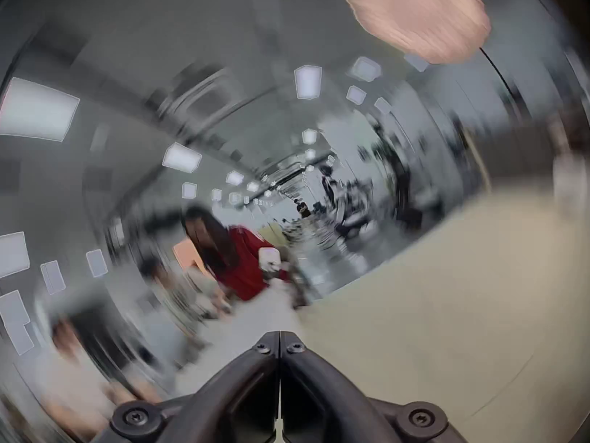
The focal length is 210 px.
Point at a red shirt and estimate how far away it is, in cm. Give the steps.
Location: (246, 278)
Edges: (235, 293), (255, 233)
Apparent size = sqrt((255 - 235)^2 + (293 - 233)^2) = 63 px
Real size: about 41.1 cm
Distance from the camera = focal length * real size / apparent size = 210 * 41.1 / 63 = 137.0 cm
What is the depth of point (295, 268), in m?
1.256
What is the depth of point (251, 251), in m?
1.213
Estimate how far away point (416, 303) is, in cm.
46.4
